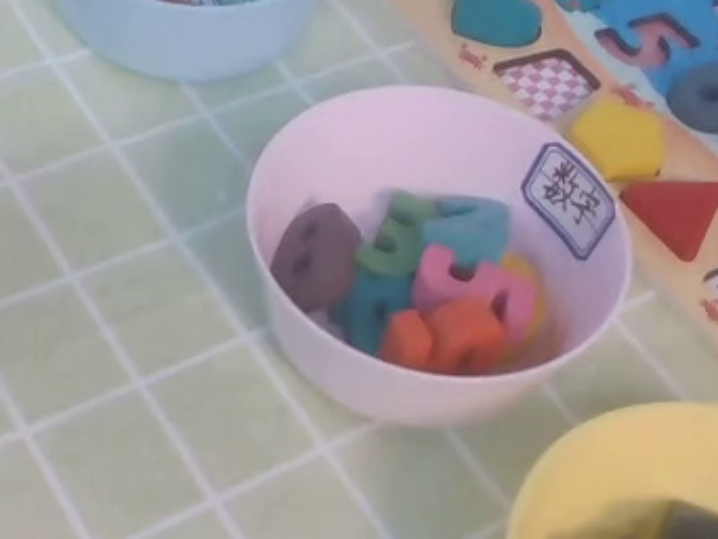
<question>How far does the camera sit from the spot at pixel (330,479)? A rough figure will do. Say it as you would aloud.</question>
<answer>forty-one centimetres</answer>
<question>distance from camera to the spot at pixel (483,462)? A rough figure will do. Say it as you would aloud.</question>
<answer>forty-two centimetres</answer>
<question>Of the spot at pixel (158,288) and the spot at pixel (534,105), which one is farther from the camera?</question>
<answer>the spot at pixel (534,105)</answer>
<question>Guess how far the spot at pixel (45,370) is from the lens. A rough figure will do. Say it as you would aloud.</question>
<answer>forty-two centimetres</answer>
